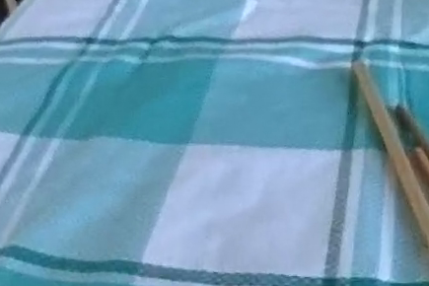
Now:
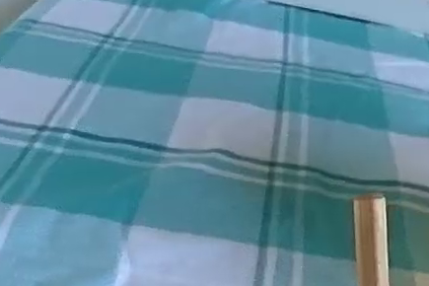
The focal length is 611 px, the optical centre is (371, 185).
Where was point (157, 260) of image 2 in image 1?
out of view
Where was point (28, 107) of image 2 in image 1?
out of view
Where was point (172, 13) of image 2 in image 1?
out of view
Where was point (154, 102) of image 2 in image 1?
out of view
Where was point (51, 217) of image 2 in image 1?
out of view
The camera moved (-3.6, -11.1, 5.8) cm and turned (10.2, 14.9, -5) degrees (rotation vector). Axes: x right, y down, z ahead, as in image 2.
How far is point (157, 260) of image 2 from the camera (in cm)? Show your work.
In image 1: out of view, so can't triangulate
Depth by eye ≈ 33.0 cm
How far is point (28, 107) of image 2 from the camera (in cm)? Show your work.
In image 1: out of view, so can't triangulate
Depth by eye ≈ 41.1 cm
